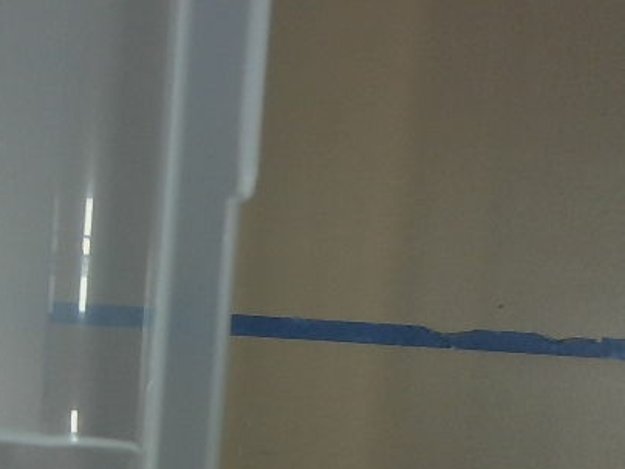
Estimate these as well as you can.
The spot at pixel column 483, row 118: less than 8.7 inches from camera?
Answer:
no
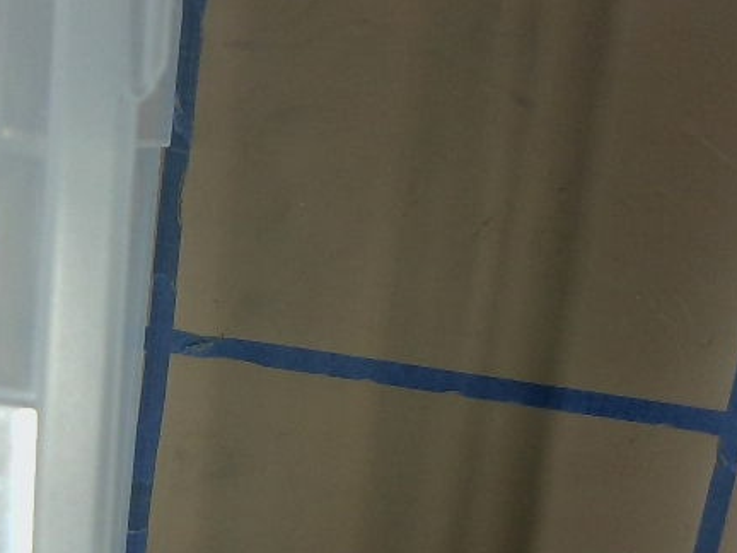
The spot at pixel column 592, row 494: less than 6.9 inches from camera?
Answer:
no
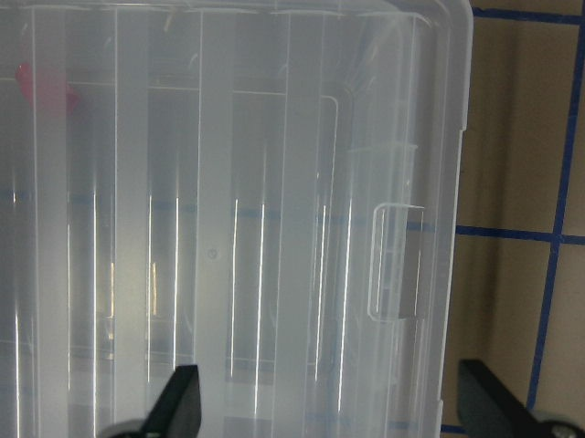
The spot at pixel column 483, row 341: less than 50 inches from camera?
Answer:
yes
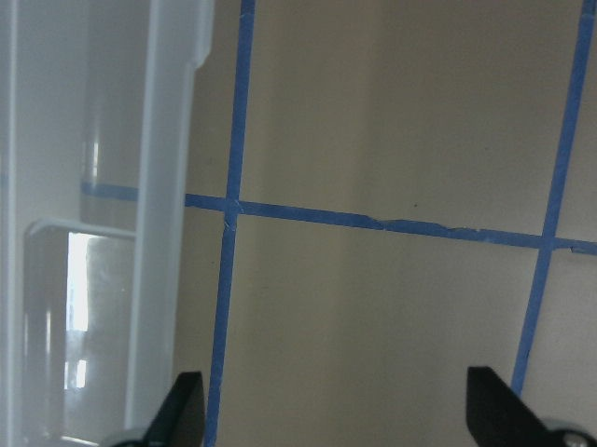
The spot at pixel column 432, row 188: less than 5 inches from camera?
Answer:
no
